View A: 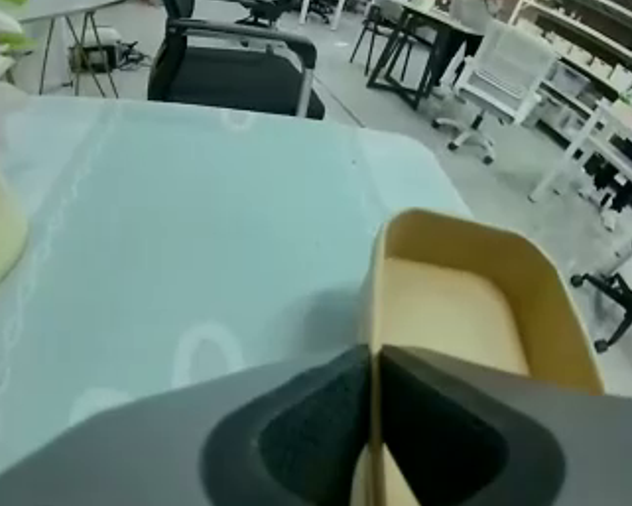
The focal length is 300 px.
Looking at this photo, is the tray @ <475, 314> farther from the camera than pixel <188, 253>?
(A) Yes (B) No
(B)
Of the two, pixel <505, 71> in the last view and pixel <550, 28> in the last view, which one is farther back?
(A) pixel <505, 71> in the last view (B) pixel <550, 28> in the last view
(B)
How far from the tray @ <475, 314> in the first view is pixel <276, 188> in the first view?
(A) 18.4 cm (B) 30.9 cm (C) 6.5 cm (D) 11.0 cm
(A)
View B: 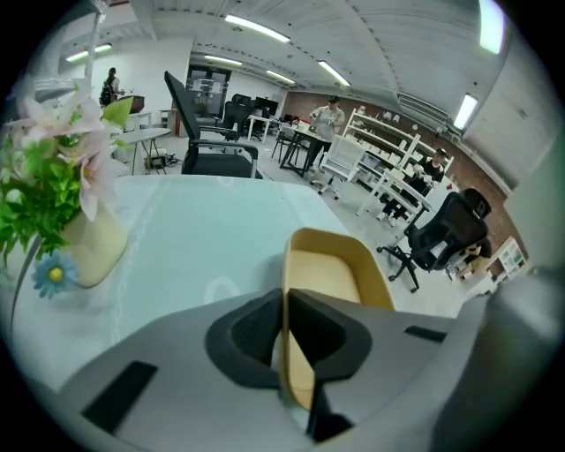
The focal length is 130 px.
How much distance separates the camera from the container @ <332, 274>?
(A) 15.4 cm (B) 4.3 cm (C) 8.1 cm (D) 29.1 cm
(A)
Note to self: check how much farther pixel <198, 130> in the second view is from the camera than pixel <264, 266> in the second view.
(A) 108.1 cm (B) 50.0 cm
(B)
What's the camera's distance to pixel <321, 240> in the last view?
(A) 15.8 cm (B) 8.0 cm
(A)
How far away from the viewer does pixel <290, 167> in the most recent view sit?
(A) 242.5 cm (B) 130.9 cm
(A)
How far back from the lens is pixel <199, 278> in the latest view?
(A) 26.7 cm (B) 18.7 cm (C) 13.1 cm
(C)
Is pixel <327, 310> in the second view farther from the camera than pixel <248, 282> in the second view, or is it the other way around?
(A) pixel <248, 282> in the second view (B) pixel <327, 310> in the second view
(A)
